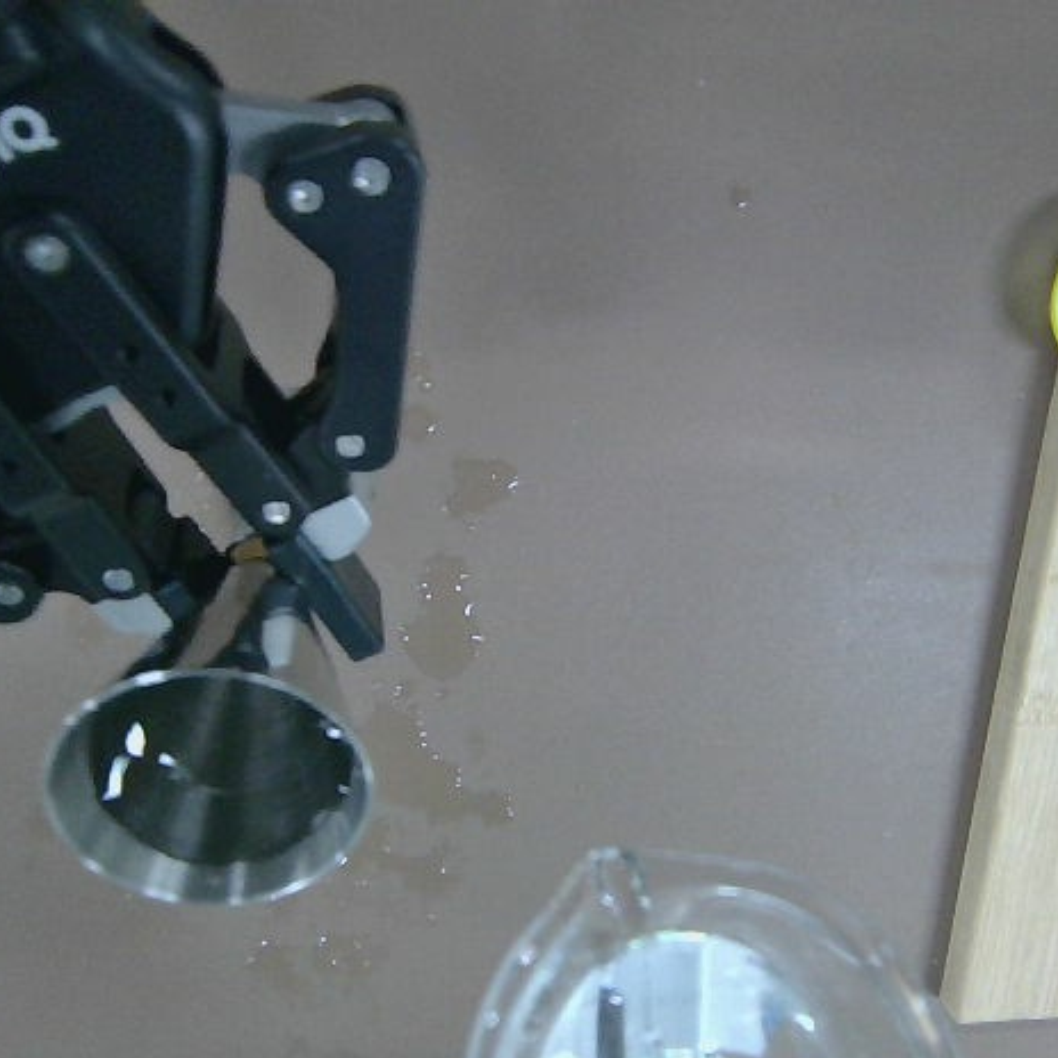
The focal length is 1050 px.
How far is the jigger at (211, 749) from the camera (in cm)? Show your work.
Actual span ≈ 4.6 cm
Edges: (135, 665), (323, 874)
Span in the image = √((323 - 135)² + (874 - 665)²) = 281 px
Depth = focal length × actual span / span in the image = 1050 × 4.6 / 281 = 17.2 cm
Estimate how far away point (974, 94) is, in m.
0.36
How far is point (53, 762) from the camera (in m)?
0.15
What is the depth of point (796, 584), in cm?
39.5
